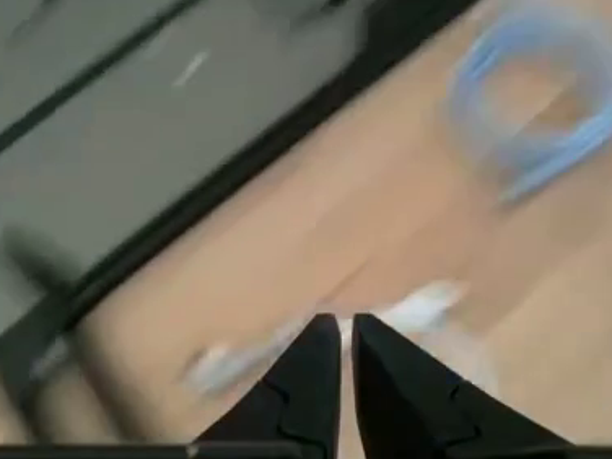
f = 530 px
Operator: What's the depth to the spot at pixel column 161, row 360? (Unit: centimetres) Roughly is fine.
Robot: 39
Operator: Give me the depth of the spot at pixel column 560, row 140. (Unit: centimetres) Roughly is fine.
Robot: 39
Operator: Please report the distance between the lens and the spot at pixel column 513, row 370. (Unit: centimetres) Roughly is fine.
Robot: 35
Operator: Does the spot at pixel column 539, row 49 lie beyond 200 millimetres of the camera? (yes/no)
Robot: yes
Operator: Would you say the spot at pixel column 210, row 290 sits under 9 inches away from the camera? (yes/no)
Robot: no
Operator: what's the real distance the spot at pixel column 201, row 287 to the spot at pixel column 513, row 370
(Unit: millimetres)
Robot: 231
